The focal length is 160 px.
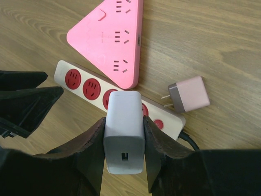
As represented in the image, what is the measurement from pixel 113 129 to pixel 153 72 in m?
0.155

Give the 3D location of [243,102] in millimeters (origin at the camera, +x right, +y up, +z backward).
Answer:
(143, -4, -203)

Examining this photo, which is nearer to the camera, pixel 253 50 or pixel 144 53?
pixel 253 50

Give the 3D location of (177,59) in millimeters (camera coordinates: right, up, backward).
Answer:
(66, 57, -233)

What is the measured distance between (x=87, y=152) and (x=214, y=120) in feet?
0.637

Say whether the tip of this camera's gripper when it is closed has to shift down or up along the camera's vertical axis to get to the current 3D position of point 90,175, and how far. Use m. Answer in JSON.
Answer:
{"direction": "down", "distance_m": 0.022}

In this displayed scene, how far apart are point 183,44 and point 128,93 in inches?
4.95

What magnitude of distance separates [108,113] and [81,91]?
16.2 centimetres

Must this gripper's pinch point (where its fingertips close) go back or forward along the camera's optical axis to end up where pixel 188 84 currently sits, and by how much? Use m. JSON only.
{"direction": "forward", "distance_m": 0.056}

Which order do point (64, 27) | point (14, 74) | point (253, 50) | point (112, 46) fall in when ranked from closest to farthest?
point (253, 50)
point (112, 46)
point (14, 74)
point (64, 27)

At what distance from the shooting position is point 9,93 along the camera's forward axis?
0.650 ft

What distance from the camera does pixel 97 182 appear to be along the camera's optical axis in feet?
0.343

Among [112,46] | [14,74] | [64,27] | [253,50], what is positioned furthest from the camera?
[64,27]

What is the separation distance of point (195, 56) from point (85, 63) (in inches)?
7.79

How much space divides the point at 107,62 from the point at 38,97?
11.1cm

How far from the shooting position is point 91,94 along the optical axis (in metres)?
0.271

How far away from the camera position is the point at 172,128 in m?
0.217

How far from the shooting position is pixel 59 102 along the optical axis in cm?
35.6

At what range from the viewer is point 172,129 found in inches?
8.56

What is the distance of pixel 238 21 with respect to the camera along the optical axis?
0.196 meters

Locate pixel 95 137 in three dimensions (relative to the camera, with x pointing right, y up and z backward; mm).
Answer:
(-22, -24, -99)

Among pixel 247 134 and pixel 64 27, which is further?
pixel 64 27

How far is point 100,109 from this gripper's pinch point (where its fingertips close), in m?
0.165

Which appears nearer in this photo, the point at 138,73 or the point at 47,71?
the point at 138,73

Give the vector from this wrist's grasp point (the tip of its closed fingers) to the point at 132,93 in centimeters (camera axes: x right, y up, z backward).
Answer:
(0.7, 2.4, -0.8)

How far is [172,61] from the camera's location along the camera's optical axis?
0.237 metres

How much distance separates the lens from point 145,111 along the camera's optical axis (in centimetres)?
23.1
